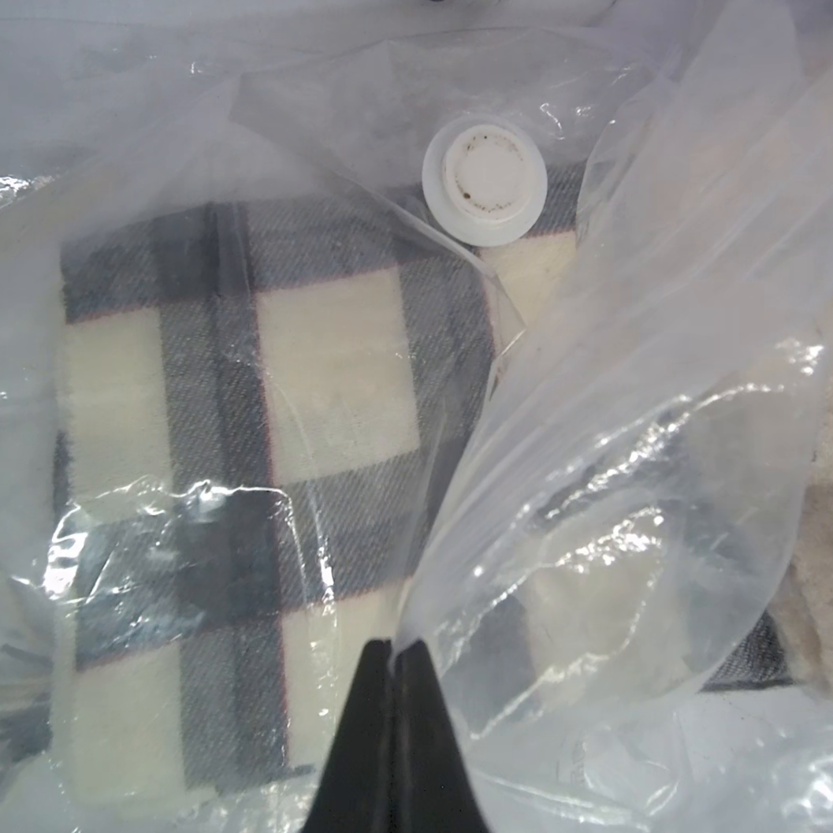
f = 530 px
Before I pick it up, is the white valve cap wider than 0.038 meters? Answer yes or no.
yes
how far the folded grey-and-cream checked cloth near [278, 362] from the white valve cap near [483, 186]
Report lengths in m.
0.124
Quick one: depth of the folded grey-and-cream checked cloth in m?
0.252
